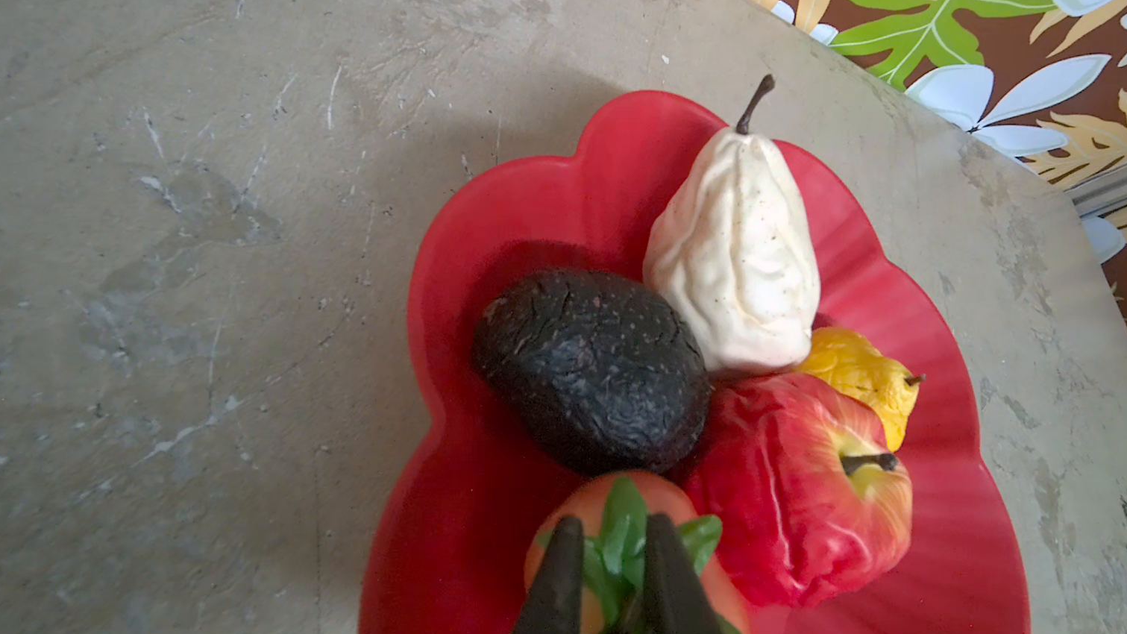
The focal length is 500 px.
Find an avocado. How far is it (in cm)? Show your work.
Pixel: (583, 349)
Endpoints: (523, 279), (677, 461)
Span in pixels = √((677 − 523)² + (461 − 279)²) = 238 px
Physical span ≈ 6.8 cm
Distance from the camera = focal length × physical span / span in pixels = 500 × 6.8 / 238 = 14.3 cm
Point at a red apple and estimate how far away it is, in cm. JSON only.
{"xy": [802, 482], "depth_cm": 14.3}
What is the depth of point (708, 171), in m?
0.17
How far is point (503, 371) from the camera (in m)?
0.13
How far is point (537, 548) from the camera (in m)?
0.12
